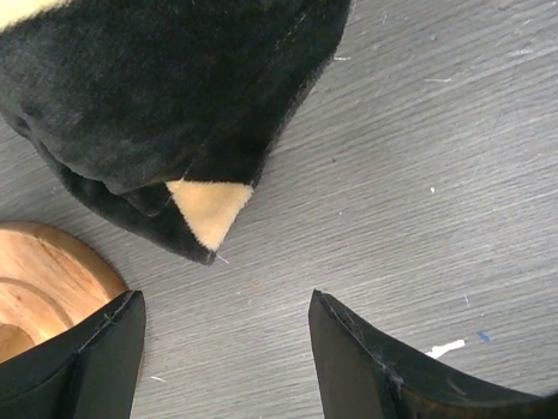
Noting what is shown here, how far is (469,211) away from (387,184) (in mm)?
44

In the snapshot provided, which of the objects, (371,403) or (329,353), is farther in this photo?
(329,353)

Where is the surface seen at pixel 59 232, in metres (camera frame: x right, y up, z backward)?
(-0.135, -0.014, -0.278)

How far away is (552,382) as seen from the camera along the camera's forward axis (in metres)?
0.262

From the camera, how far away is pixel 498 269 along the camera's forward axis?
25.4 cm

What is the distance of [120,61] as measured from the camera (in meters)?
0.173

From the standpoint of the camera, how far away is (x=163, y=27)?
171 millimetres

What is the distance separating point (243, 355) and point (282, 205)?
0.096m

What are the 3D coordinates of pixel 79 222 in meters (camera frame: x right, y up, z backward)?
(-0.122, -0.008, -0.280)

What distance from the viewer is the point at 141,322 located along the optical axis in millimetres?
145

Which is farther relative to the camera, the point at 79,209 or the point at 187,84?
the point at 79,209

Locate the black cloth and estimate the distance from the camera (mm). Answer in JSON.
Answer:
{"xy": [131, 72], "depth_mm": 177}

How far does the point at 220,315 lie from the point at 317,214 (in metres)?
0.085

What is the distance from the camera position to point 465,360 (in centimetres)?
26.5

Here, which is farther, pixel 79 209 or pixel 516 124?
pixel 79 209

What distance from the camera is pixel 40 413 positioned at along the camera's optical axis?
66 mm

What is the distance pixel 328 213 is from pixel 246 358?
0.336ft

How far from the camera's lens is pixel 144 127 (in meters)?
0.199
